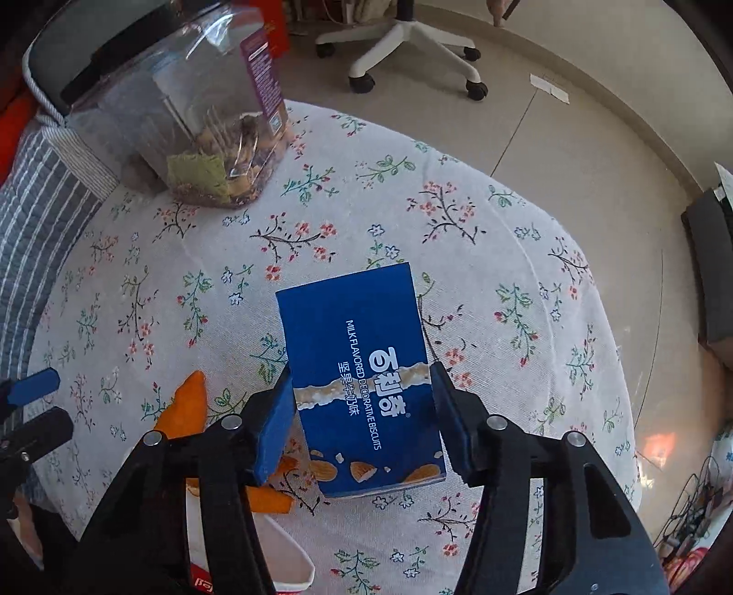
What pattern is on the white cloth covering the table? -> small floral sprigs
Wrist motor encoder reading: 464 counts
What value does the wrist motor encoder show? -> The wrist motor encoder shows 464 counts.
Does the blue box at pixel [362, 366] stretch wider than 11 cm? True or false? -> false
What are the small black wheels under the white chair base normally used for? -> They let the chair roll easily across the floor.
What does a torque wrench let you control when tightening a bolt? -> It lets you control how much turning force is applied to the bolt.
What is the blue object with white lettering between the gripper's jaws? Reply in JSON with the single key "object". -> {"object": "box of biscuits"}
